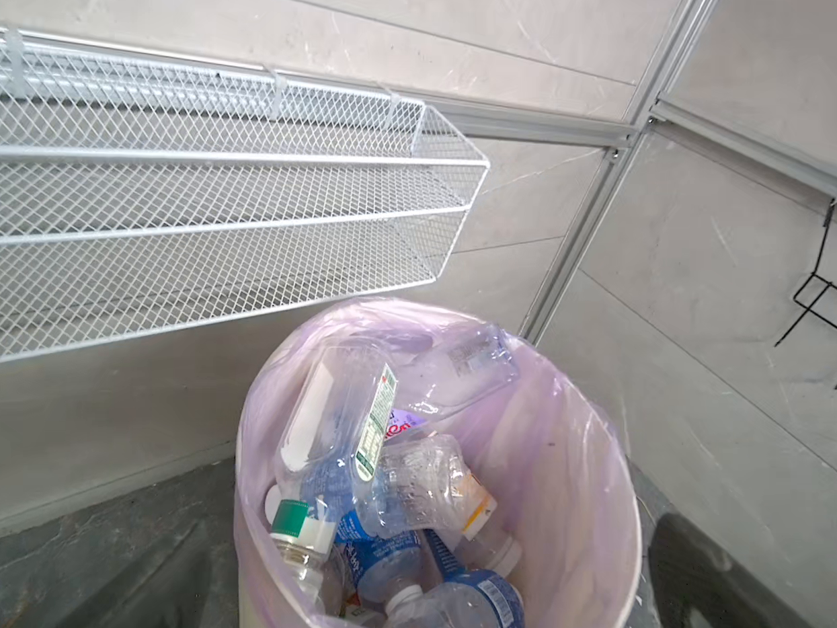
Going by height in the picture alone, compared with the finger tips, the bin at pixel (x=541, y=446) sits higher.
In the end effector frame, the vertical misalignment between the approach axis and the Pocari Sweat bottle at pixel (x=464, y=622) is 24.4 cm down.
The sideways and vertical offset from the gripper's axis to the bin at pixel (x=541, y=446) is 9.9 cm right and 20.4 cm down.
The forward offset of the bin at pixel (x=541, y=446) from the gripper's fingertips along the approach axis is 23.0 cm.
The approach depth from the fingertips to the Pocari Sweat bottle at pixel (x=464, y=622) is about 11.8 cm.
